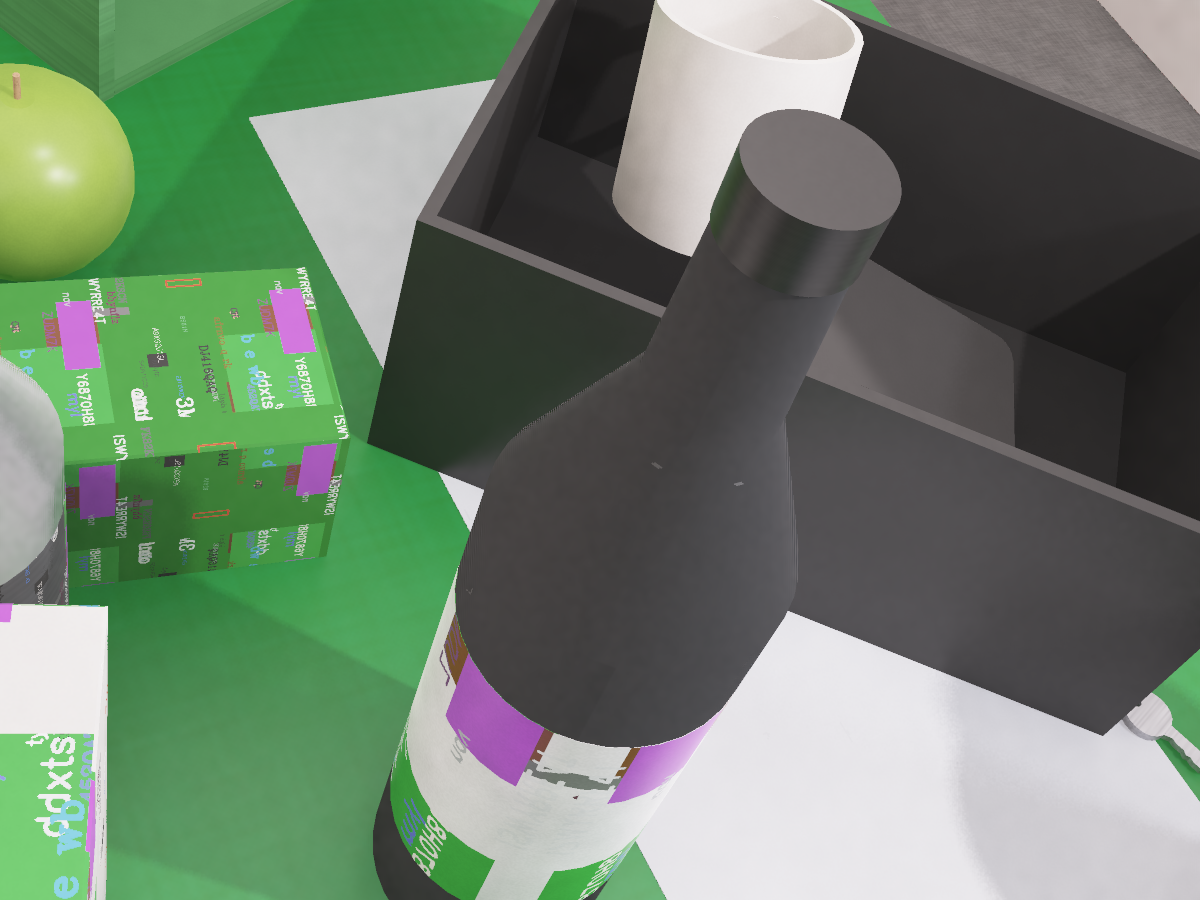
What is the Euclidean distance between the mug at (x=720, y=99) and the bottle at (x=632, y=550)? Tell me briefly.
Straight line: 24.5 centimetres.
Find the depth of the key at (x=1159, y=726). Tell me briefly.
It's roughly 59.5 centimetres from the lens.
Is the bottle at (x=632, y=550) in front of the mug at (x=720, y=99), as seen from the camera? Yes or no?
Yes
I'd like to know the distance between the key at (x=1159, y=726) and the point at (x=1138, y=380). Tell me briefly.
approx 16.9 centimetres
